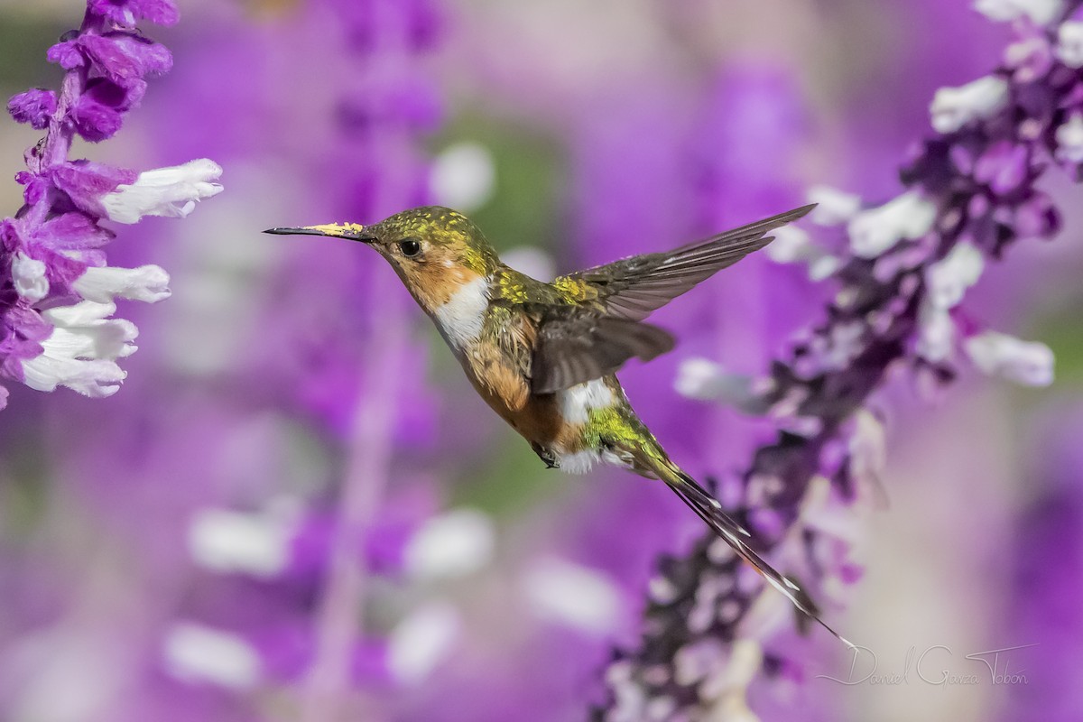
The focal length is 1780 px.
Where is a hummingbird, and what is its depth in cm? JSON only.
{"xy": [564, 345], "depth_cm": 23.5}
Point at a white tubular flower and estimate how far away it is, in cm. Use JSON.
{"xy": [163, 191], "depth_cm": 21.4}
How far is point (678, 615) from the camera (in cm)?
25.4
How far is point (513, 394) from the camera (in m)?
0.246
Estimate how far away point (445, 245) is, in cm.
23.5
